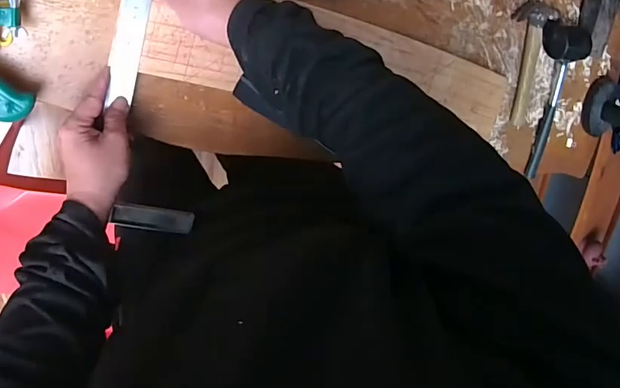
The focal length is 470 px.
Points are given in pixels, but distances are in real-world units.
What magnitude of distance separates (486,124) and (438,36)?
0.166 meters

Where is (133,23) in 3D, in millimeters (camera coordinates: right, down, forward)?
(-172, -172, 420)

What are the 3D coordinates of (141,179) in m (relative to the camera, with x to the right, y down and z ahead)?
(-0.242, -0.019, 0.638)

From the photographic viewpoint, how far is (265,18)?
0.353 metres

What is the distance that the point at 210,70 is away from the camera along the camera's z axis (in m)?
0.473

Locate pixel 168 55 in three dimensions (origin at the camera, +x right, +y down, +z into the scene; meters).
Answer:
(-0.144, -0.144, 0.451)

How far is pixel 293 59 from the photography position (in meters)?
0.343

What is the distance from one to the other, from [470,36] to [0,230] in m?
0.879

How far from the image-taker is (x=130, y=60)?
0.437m

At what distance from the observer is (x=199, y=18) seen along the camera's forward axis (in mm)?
366

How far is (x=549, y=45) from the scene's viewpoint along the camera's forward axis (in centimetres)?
63.1

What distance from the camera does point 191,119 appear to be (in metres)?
0.508

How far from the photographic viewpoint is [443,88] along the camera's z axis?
0.602 m

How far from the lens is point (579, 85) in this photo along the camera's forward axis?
2.434 feet
